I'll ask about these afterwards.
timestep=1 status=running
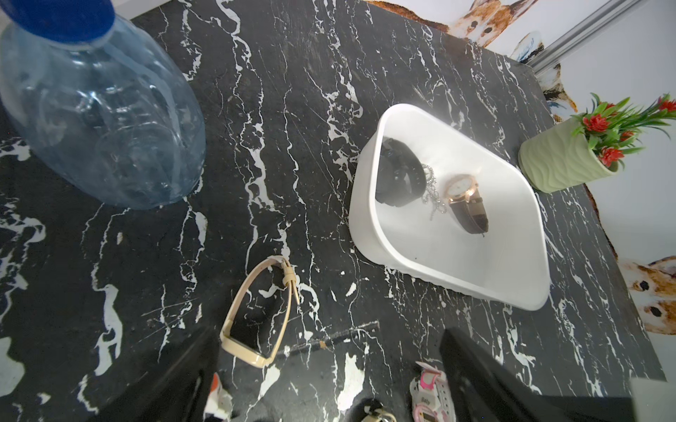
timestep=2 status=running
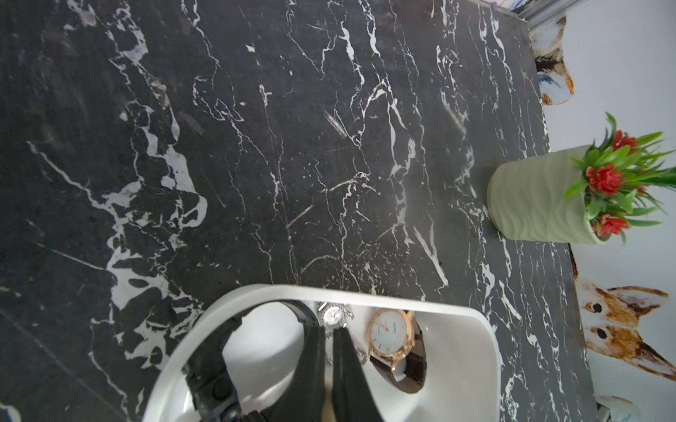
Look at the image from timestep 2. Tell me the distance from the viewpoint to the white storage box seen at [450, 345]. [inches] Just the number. 8.4
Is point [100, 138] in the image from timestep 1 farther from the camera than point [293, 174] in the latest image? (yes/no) no
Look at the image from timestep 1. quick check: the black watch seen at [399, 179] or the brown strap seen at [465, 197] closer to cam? black watch
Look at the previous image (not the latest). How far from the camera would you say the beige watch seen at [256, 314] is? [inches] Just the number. 7.7
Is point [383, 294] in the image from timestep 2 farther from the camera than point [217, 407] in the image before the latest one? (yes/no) yes
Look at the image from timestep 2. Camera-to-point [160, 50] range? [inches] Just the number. 6.0
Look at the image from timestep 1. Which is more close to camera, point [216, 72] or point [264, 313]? point [264, 313]
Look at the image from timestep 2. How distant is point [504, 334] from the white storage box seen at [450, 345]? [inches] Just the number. 6.3
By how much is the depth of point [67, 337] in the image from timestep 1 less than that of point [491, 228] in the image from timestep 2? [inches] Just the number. 6.5
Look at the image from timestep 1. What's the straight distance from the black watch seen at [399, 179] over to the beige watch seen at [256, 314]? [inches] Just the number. 6.9
